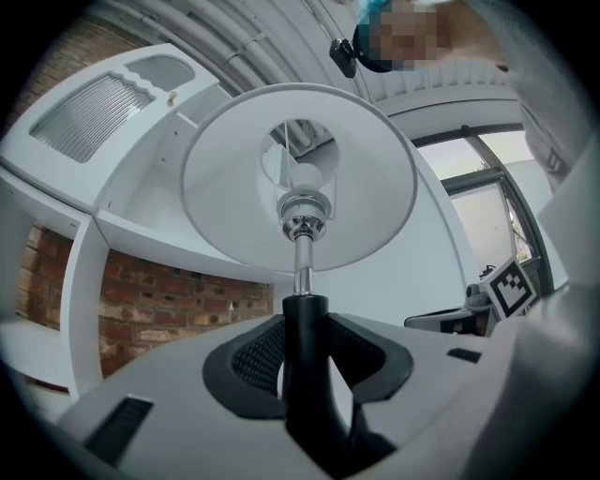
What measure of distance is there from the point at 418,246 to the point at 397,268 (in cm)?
18.2

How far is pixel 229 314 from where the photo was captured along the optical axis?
1.777 ft

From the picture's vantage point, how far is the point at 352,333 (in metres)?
0.07

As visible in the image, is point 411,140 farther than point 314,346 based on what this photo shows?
Yes

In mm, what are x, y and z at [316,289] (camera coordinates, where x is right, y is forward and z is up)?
(100, 958, -331)

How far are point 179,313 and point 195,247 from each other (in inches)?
13.95

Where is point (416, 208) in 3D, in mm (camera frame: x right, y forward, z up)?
(728, 746, 212)

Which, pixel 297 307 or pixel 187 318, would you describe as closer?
pixel 297 307

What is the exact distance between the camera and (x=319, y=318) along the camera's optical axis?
0.10m

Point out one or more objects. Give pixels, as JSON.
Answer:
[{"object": "black stem", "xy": [307, 376]}]

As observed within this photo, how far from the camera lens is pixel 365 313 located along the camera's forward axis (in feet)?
2.44

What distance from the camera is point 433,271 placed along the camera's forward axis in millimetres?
604

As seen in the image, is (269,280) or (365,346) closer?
(365,346)

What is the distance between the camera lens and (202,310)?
45.0cm

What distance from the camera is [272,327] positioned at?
82mm

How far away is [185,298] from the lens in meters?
0.41

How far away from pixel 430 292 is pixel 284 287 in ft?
2.58

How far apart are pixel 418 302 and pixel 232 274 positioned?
904 millimetres
